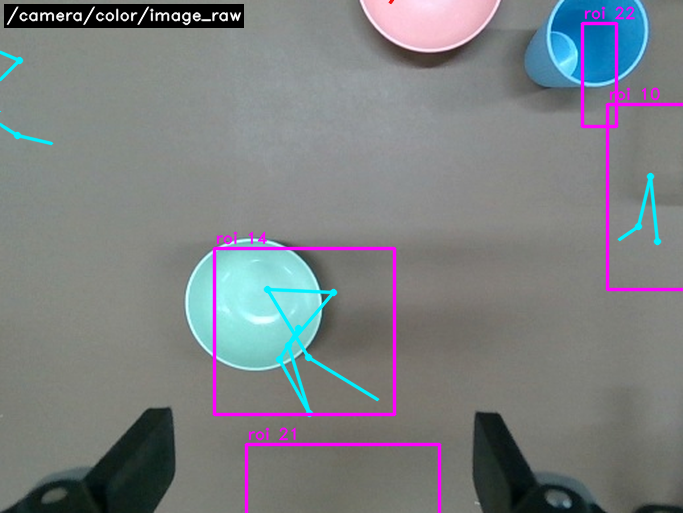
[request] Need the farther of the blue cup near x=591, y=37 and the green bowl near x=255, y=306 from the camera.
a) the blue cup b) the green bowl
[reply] b) the green bowl
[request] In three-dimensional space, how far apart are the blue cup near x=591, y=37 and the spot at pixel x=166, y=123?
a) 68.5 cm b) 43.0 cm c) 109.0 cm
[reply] b) 43.0 cm
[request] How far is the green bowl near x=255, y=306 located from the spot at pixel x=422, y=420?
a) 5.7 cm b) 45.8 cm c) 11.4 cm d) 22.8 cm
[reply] d) 22.8 cm
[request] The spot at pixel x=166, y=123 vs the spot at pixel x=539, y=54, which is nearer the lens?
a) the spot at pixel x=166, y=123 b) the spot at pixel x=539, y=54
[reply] b) the spot at pixel x=539, y=54
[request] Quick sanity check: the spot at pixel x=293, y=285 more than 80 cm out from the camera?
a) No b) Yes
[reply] a) No
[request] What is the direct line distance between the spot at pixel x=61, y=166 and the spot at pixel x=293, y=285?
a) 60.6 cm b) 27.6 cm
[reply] b) 27.6 cm
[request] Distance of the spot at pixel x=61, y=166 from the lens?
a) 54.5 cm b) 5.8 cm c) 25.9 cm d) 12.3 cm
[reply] a) 54.5 cm
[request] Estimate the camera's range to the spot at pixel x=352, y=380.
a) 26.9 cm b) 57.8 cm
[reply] b) 57.8 cm
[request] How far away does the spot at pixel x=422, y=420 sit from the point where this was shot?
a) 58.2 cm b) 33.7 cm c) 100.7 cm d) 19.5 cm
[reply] a) 58.2 cm
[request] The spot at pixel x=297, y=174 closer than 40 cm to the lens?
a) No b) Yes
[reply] a) No
